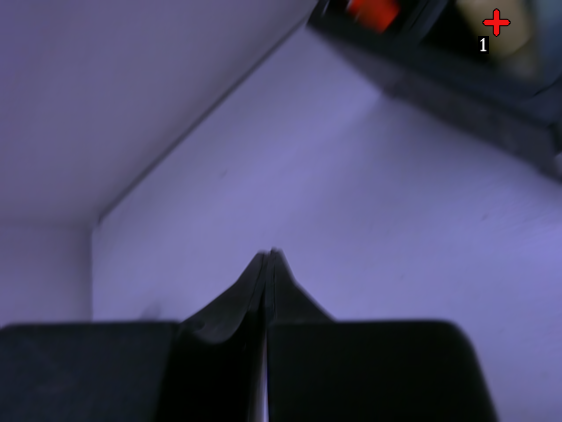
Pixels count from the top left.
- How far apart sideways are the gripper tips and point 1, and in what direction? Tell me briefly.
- Probably 0.123 m right.
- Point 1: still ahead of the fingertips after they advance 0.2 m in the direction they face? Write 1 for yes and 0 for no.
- 0
